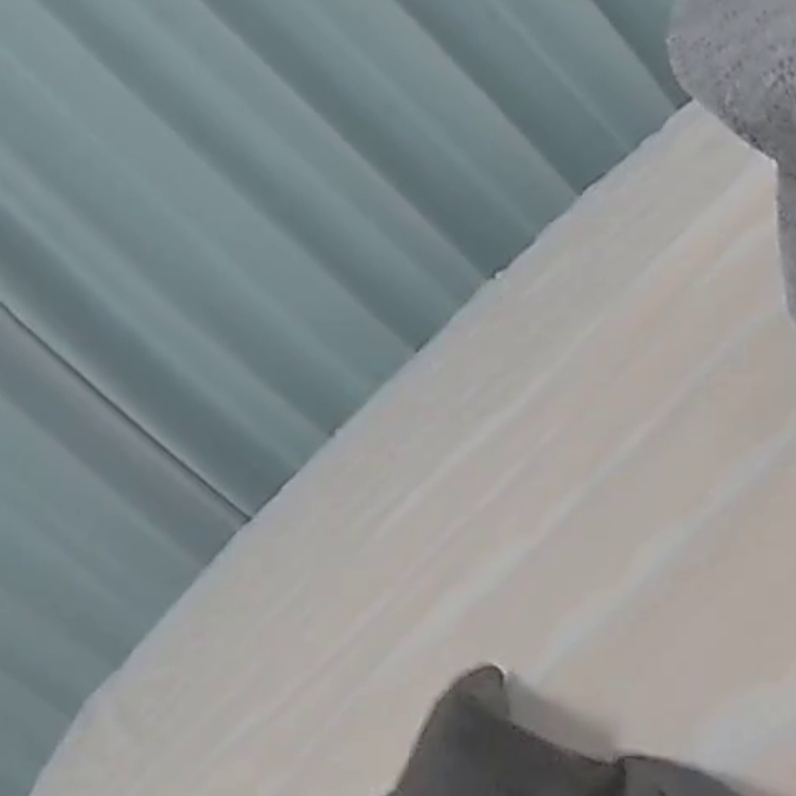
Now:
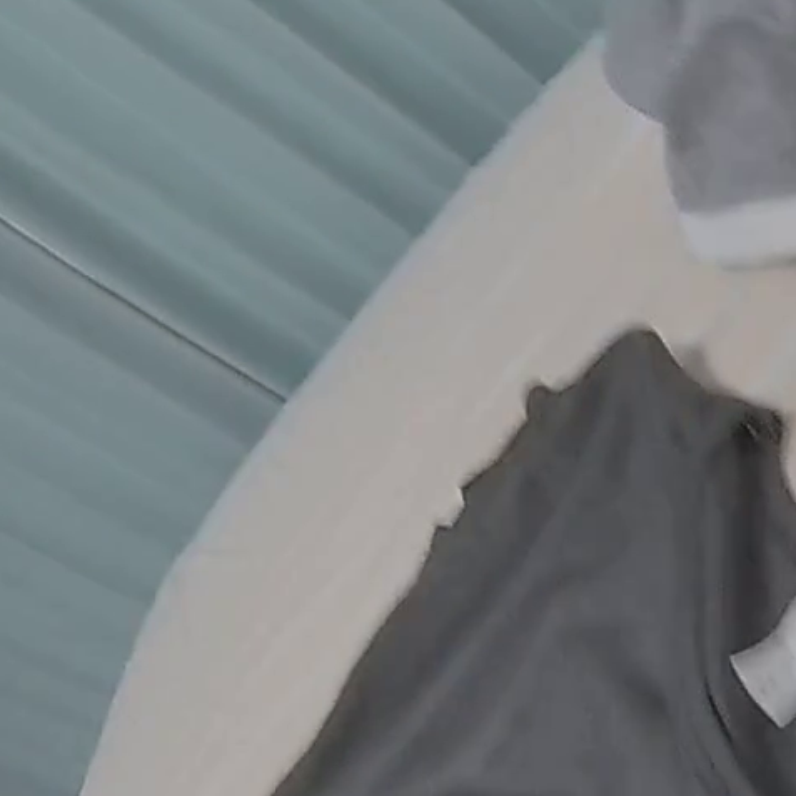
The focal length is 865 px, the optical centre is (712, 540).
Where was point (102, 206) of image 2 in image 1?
[75, 269]
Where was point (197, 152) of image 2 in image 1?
[186, 225]
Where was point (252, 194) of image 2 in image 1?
[240, 280]
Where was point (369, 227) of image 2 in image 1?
[367, 338]
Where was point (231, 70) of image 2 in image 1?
[234, 138]
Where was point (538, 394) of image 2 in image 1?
[452, 721]
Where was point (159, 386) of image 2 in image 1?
[112, 481]
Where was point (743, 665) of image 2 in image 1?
out of view
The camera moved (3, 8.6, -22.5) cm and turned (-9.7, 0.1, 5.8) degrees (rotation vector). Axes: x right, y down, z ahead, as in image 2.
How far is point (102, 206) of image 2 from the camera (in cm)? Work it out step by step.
Same point in image 1: (75, 269)
Lens distortion: too large to triangulate
Depth by eye ≈ 129.0 cm
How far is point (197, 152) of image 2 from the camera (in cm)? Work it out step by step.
Same point in image 1: (186, 225)
Lens distortion: too large to triangulate
Depth by eye ≈ 129.6 cm
